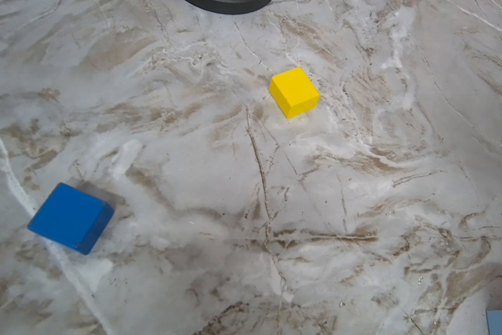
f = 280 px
- Against the blue cube at <70, 216>, is the small yellow cube at <294, 92> positioned right or left in this shot?
- Right.
- vertically in the picture, does the blue cube at <70, 216> go down or up to reach the small yellow cube at <294, 92>?
- Up.
- Would you say the small yellow cube at <294, 92> is narrower than 2 cm? Write 1 for yes and 0 for no.
- 0
